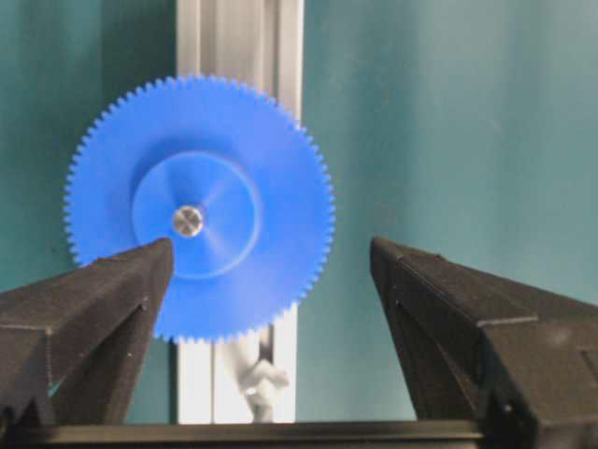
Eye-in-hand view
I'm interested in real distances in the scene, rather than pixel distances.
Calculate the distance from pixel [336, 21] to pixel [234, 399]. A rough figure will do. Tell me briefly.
Just about 208 millimetres.

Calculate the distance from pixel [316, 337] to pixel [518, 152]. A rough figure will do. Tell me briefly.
Just about 152 millimetres.

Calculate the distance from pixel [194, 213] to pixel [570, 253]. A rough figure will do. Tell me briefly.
Just about 214 millimetres.

